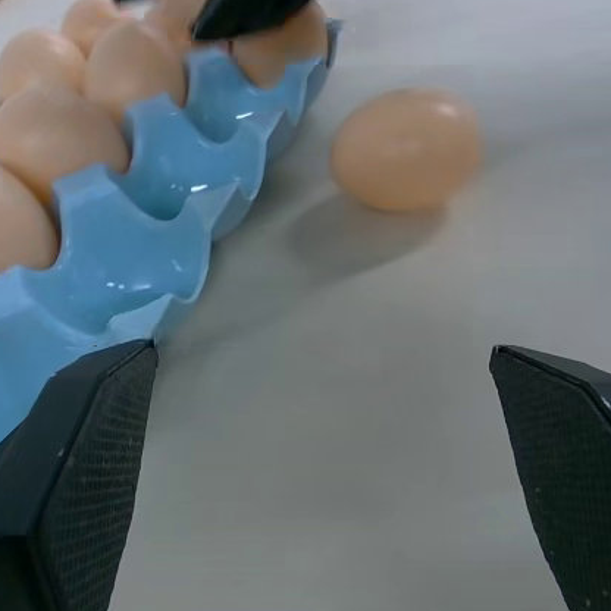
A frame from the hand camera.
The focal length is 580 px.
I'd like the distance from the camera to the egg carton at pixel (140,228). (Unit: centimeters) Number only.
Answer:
17.9
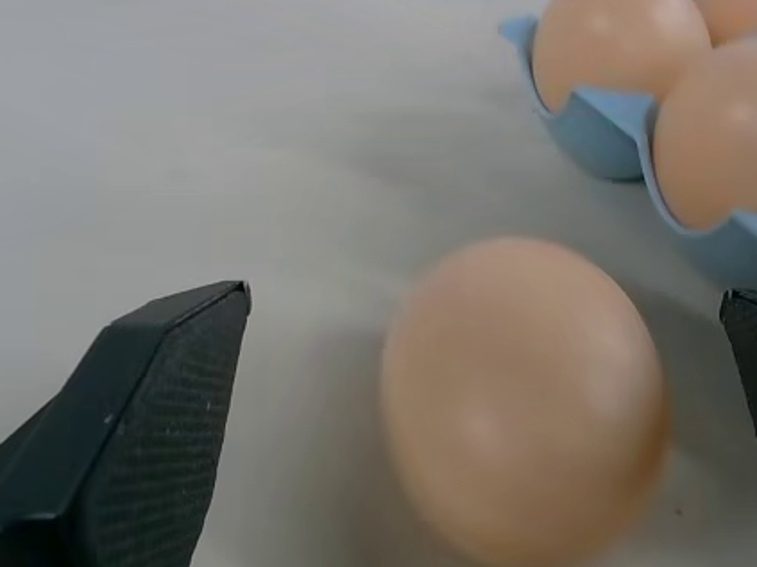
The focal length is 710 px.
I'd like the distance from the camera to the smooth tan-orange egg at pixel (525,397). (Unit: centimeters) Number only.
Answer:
8.9
